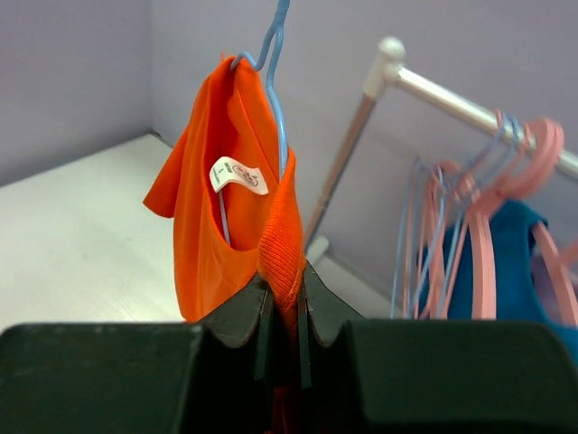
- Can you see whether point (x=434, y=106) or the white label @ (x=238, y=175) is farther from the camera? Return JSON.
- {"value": "point (x=434, y=106)"}
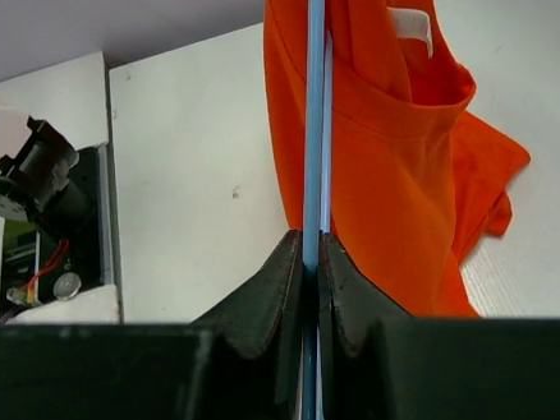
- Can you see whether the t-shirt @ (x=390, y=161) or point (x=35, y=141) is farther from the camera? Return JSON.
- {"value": "point (x=35, y=141)"}
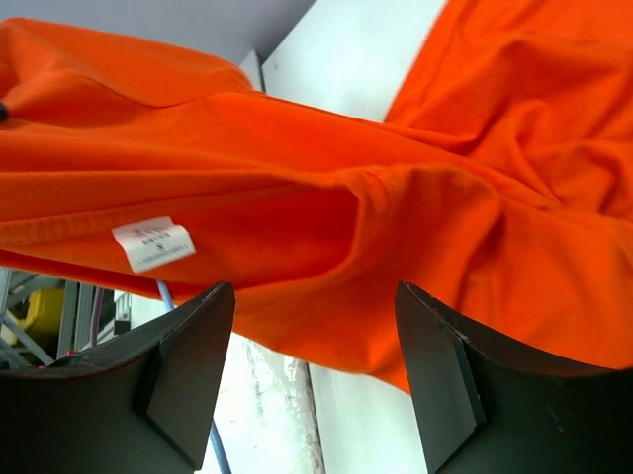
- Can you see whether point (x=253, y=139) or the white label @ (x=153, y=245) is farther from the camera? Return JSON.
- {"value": "point (x=253, y=139)"}
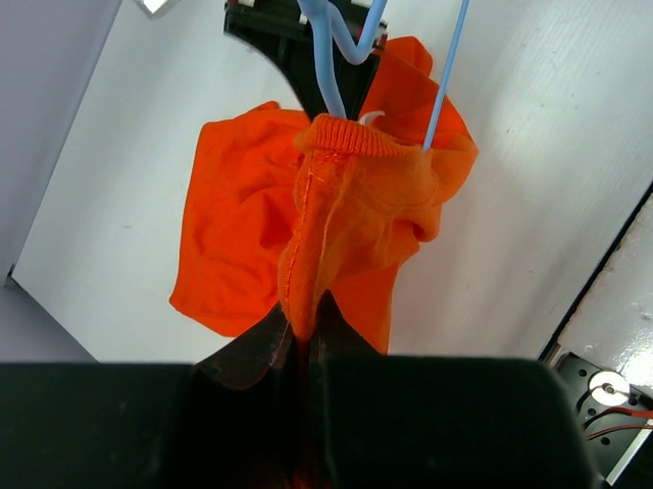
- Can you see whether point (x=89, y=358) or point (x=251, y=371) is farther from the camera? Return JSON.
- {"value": "point (x=89, y=358)"}
